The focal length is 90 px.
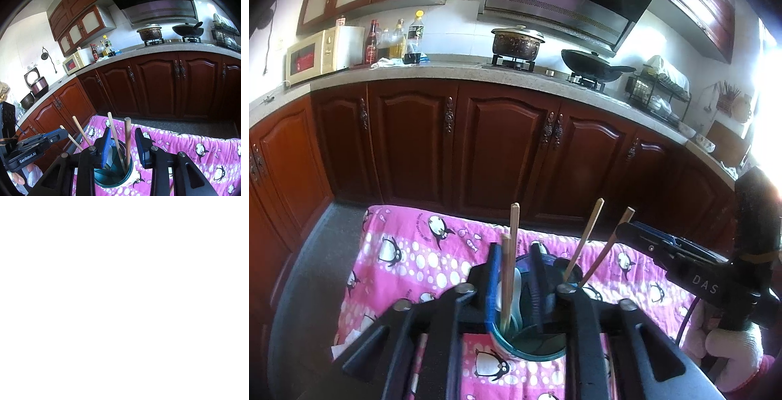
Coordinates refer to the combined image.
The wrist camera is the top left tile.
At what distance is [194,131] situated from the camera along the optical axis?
2.384 feet

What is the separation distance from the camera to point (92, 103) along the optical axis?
54.48 inches

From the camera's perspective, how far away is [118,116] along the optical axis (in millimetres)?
1284

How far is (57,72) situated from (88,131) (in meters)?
1.470

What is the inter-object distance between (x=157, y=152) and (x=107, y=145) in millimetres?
52

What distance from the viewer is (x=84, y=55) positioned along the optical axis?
1.174m

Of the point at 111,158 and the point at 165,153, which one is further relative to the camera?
the point at 111,158

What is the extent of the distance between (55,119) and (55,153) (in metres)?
0.453

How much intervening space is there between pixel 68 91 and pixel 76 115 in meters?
0.341

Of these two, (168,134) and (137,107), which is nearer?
(168,134)

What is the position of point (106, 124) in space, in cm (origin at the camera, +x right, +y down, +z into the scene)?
(-7.0, 7.8, 42.3)

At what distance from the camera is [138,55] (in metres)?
0.634

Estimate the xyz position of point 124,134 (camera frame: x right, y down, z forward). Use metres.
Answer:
(0.011, 0.107, 0.355)

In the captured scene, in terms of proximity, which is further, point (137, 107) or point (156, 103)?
point (137, 107)

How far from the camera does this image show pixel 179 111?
0.802 m

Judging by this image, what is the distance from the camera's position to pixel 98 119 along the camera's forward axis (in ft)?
1.533

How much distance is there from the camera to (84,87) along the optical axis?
1210 millimetres

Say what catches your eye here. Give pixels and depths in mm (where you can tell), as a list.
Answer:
- round wooden handle (128, 138): 135 mm
- pot (150, 31): 583 mm
- rice cooker (37, 86)
- stone counter (158, 50): 536 mm
- cup (114, 173): 192 mm
- thin chopstick (114, 135): 162 mm
